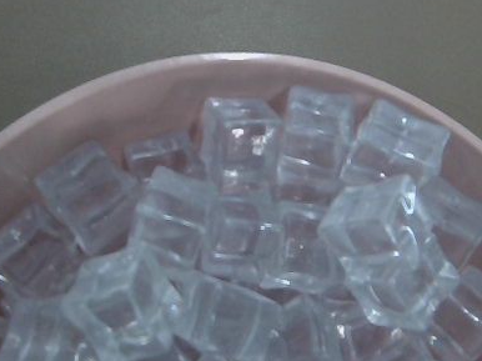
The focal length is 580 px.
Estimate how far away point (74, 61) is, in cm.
27.0
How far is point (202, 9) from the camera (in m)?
0.29
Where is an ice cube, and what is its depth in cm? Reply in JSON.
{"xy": [89, 192], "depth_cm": 17.2}
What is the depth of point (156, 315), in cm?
15.5
